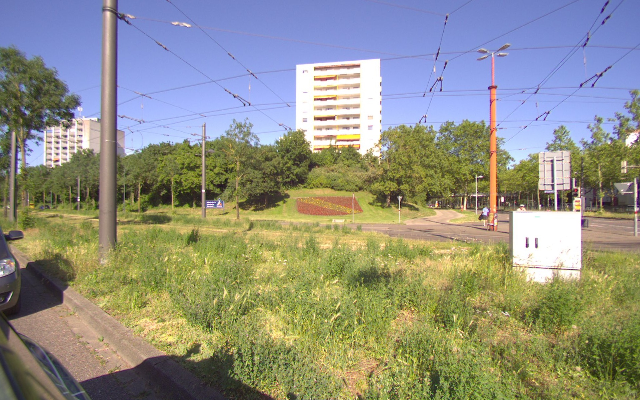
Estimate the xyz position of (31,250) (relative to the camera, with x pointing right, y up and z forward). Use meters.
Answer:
(-7.89, -1.40, 9.25)

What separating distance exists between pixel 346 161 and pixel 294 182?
39.3ft

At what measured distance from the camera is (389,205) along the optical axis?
48050mm

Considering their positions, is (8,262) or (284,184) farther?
(284,184)

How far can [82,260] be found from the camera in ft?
22.9

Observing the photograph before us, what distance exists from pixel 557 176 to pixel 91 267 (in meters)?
34.2

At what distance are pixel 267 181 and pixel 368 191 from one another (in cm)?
1754

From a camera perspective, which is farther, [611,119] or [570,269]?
[611,119]

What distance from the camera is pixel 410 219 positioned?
139 feet

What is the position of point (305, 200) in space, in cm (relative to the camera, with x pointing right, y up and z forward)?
(-150, -27, 4974)

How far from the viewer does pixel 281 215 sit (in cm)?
4451

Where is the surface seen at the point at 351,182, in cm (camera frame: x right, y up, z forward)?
(586, 246, 5286)

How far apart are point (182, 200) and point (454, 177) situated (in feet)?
194

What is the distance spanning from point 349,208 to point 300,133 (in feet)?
51.4

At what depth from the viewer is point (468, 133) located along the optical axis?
225 feet

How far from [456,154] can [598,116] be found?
3478 cm

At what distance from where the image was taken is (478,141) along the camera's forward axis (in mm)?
68814

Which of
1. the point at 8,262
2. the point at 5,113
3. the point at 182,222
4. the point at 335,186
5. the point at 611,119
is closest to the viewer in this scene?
the point at 8,262

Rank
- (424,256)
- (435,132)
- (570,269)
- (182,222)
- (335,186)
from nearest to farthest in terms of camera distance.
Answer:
1. (570,269)
2. (424,256)
3. (182,222)
4. (335,186)
5. (435,132)

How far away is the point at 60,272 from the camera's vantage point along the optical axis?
6.25 metres

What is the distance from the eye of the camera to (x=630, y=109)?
36.0m

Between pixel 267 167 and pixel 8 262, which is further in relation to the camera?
pixel 267 167

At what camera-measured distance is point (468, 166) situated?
69.0m
